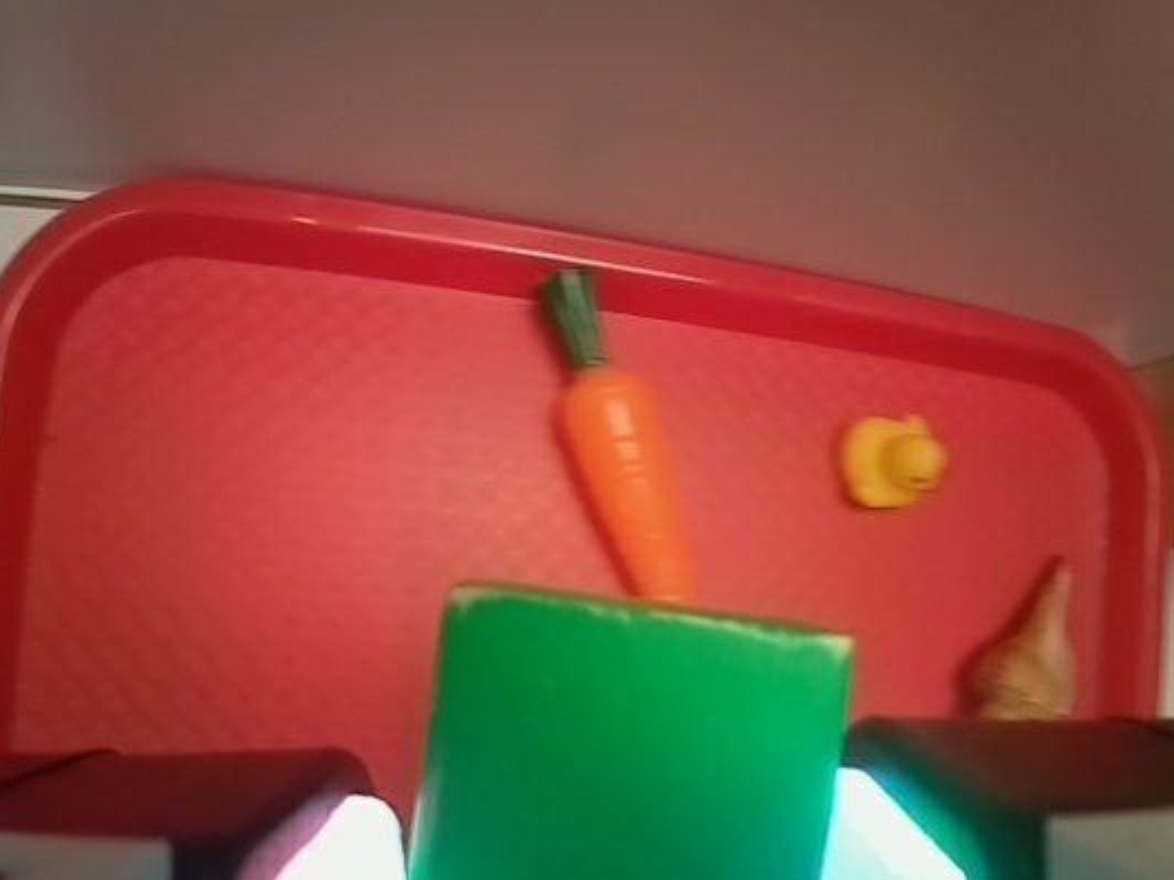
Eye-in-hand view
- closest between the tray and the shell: the tray
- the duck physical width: 35 mm
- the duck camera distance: 254 mm
